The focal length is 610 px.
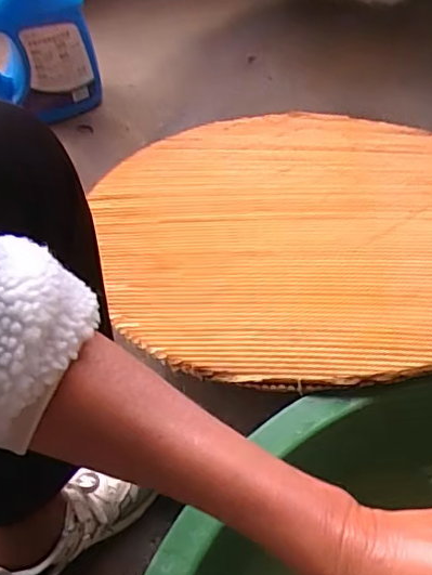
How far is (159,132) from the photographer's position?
1.108 m

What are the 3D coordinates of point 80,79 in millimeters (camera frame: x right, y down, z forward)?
(-228, -348, 1112)

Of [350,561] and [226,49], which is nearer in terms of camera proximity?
[350,561]

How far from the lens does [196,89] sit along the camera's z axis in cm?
135.2

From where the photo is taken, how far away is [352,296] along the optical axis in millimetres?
684

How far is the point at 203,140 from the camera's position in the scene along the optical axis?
105.0cm

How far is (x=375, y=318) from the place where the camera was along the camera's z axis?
0.657 metres

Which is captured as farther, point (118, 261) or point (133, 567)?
point (118, 261)

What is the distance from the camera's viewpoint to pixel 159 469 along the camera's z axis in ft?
0.946

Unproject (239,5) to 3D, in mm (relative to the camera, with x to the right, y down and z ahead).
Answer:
(59, -657, 1551)

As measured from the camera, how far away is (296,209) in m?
0.841

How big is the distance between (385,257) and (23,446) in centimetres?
53.3

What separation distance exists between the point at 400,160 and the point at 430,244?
0.233 metres

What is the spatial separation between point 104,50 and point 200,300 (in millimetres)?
808

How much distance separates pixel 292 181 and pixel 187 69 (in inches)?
20.89

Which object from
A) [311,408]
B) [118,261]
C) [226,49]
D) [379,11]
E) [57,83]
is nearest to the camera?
[311,408]

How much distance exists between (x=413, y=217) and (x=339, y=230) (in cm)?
10.6

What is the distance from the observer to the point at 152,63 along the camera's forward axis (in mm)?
1344

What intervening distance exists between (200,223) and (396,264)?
0.269m

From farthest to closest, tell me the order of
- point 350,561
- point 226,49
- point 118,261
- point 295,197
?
point 226,49 > point 295,197 > point 118,261 > point 350,561

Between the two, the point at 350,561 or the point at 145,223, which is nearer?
the point at 350,561

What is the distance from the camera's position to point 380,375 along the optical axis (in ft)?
1.912

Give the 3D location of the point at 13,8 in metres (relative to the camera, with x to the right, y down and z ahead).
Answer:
(-0.308, -0.422, 1.025)
